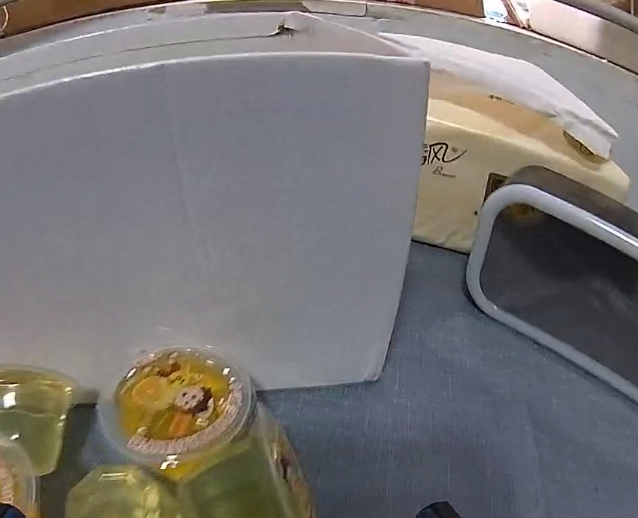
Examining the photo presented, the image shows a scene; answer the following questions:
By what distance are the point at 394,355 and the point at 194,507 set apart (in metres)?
0.110

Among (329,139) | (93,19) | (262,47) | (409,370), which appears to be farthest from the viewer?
(93,19)

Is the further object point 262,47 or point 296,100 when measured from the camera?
point 262,47

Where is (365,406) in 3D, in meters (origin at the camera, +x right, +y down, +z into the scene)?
(0.018, 0.054, 0.167)

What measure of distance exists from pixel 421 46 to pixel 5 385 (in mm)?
240

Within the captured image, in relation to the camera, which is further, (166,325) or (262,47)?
(262,47)

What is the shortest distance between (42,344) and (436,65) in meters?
0.216

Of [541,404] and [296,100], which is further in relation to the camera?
[541,404]

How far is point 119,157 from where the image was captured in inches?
4.25

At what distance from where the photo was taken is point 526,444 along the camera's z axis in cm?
15.7

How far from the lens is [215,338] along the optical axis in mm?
148

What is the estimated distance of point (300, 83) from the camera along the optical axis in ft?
0.356

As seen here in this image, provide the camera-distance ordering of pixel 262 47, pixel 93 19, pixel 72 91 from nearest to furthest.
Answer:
pixel 72 91
pixel 262 47
pixel 93 19

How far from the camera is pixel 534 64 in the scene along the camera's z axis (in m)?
0.368

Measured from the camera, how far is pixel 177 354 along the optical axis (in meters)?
0.143

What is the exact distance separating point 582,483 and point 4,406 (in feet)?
0.696

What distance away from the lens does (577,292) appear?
0.185m

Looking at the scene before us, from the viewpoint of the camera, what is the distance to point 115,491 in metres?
0.102

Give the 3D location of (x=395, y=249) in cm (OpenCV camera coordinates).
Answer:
(2.4, -0.4, 14.2)

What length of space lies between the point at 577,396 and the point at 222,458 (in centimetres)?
15.9

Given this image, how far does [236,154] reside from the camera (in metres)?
0.115

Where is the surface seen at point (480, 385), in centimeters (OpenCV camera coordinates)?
(6.8, 4.8, 18.0)

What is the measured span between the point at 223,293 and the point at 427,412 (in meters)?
0.089
